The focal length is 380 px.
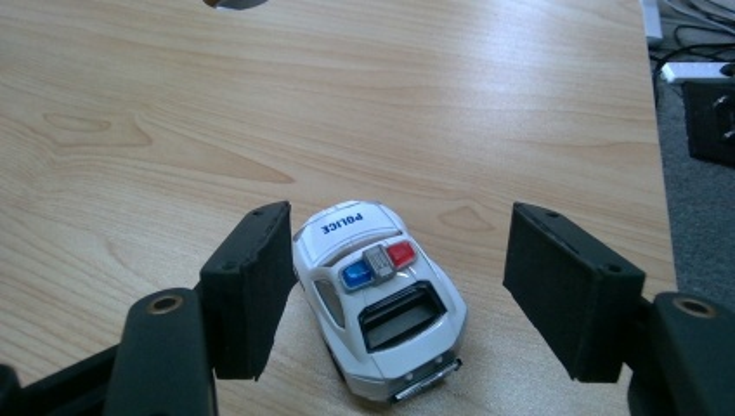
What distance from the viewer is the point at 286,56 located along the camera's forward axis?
206 mm

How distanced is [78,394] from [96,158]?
0.143m

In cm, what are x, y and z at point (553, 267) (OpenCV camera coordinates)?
(3.9, 1.3, 7.9)

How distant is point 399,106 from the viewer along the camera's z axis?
0.603ft

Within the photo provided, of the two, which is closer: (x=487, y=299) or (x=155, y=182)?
(x=487, y=299)

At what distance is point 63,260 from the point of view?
0.465 feet

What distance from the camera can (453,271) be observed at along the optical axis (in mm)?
138

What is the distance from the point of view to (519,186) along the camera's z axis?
15.8 centimetres

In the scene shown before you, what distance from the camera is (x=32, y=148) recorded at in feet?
0.566

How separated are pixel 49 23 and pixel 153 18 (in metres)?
0.062

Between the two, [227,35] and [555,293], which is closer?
[555,293]

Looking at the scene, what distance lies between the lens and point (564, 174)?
6.34 inches

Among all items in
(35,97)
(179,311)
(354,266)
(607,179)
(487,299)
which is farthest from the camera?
(35,97)

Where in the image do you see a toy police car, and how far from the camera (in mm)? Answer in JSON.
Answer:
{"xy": [377, 300], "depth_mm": 98}

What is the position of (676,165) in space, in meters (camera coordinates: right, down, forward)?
(0.777, -0.105, 0.936)

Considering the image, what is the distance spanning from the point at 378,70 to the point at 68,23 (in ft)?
0.633

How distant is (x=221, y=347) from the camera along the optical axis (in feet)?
0.233

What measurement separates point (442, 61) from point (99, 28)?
0.203 metres
